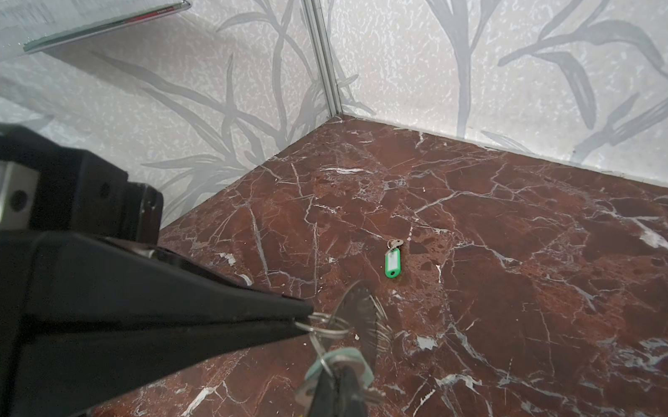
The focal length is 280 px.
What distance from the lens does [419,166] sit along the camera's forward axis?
1.808 ft

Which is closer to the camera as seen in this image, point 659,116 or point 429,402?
point 429,402

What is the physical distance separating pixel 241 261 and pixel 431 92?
0.51m

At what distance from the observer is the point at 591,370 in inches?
10.14

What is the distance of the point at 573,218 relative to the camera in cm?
38.1

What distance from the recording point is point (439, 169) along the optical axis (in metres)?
0.53

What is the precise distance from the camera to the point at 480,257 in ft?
1.22

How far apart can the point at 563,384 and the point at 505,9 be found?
486mm

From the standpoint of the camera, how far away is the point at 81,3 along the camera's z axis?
446 mm

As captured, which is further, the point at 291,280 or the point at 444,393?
the point at 291,280

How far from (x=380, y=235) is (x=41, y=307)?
0.40 m

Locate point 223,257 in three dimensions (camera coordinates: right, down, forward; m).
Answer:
(-0.195, 0.082, 0.498)

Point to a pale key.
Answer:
(336, 358)

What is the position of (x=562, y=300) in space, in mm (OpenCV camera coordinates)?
(251, 95, 309)

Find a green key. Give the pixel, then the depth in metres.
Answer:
(393, 262), 0.394 metres

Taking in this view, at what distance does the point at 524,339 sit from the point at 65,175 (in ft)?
1.23

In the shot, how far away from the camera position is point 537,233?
377 mm

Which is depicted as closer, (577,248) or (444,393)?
(444,393)

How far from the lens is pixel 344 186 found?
1.849 ft
